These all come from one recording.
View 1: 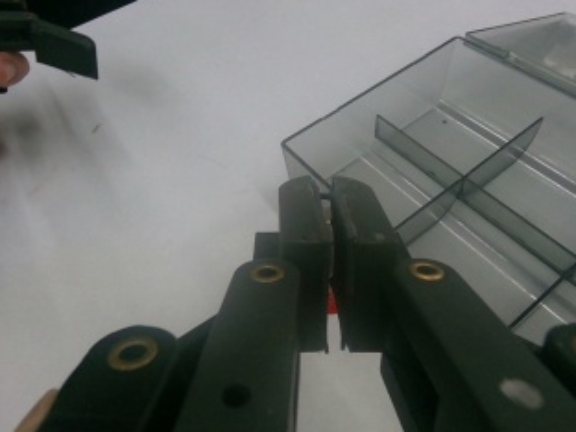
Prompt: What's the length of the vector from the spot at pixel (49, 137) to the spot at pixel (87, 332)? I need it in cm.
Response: About 16 cm apart.

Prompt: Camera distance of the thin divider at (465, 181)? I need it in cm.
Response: Its depth is about 19 cm.

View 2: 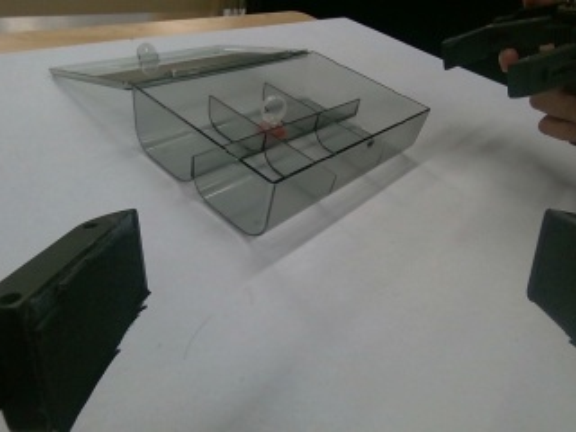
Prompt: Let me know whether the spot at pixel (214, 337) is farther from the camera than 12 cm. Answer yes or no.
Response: Yes.

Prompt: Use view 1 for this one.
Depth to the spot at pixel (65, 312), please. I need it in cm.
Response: The spot at pixel (65, 312) sits about 21 cm away.

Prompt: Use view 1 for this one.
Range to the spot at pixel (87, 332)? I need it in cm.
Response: The depth is 20 cm.

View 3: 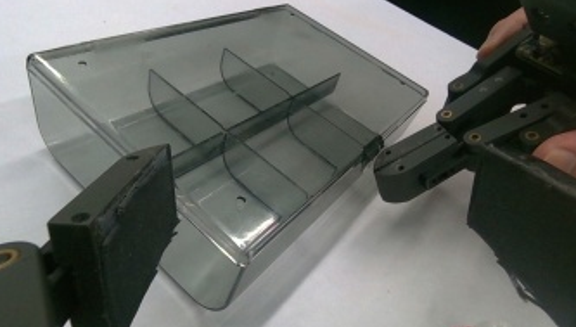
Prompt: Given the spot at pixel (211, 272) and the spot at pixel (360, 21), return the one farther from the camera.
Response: The spot at pixel (360, 21) is the more distant one.

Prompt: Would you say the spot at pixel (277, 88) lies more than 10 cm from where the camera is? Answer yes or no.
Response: Yes.

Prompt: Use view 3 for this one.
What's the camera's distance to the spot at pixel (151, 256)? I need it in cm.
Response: Approximately 9 cm.

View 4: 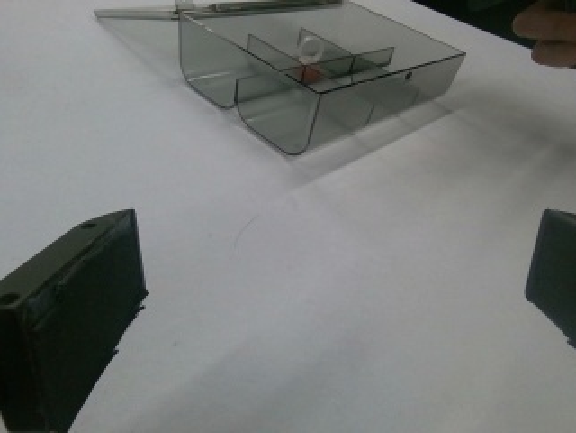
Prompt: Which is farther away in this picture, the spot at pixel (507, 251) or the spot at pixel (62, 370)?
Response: That would be the spot at pixel (507, 251).

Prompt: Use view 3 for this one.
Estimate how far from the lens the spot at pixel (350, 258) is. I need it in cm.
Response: Maybe 19 cm.

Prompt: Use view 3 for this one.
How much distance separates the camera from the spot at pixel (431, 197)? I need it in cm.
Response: Somewhere near 25 cm.

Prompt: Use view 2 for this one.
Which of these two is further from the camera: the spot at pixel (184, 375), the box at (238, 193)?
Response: I'd go with the box at (238, 193).

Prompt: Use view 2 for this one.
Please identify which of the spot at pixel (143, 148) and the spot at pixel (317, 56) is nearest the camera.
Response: The closer one is the spot at pixel (143, 148).

